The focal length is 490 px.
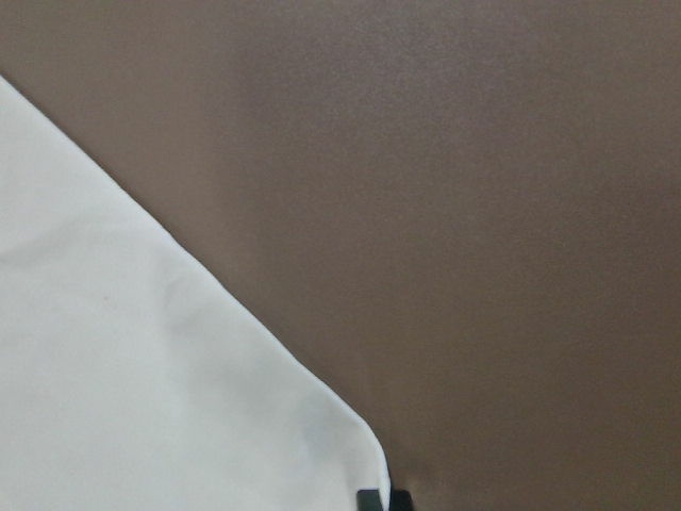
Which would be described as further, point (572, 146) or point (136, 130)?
point (136, 130)

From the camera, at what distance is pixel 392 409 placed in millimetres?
160

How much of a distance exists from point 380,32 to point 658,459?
158mm

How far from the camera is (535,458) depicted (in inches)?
5.94

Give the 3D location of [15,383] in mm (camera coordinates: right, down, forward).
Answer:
(-123, 49, 184)

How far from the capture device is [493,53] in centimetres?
15.7

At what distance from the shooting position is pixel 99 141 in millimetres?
183

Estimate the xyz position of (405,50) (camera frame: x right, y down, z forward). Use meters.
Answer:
(0.021, -0.067, 0.163)

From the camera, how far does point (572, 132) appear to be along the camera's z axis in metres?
0.152

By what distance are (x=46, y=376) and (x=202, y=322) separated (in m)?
0.066

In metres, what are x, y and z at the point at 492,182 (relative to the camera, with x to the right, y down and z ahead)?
(0.048, -0.023, 0.156)

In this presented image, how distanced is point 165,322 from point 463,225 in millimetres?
108

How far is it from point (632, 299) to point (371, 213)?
0.274 feet

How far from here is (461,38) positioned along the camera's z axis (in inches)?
6.28

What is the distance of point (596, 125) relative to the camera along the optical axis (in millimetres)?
151

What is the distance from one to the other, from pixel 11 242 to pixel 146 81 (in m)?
0.080

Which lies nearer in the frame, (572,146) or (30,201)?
(572,146)

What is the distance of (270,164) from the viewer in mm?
170

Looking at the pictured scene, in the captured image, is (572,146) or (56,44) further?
(56,44)

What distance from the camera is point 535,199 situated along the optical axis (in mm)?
154

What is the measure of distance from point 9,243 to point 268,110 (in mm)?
112
